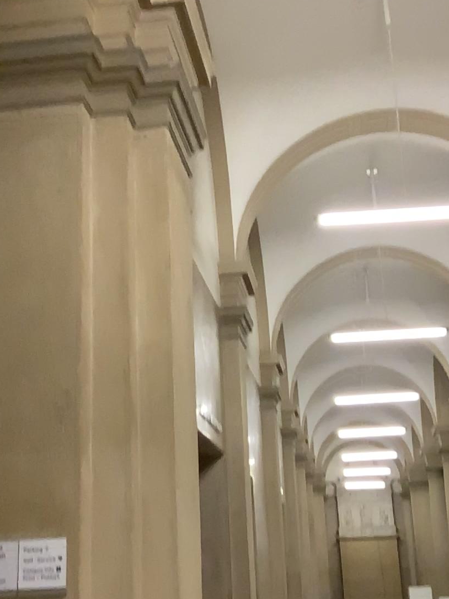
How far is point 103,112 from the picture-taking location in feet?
14.8

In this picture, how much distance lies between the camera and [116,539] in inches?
155

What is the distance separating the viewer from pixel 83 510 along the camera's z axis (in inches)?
153

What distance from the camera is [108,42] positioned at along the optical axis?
463 cm

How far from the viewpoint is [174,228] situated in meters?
4.82

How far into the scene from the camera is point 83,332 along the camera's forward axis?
4116 mm

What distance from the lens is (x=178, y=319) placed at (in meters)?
4.68

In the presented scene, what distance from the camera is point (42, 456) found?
3.93 meters

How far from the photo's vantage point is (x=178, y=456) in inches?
172
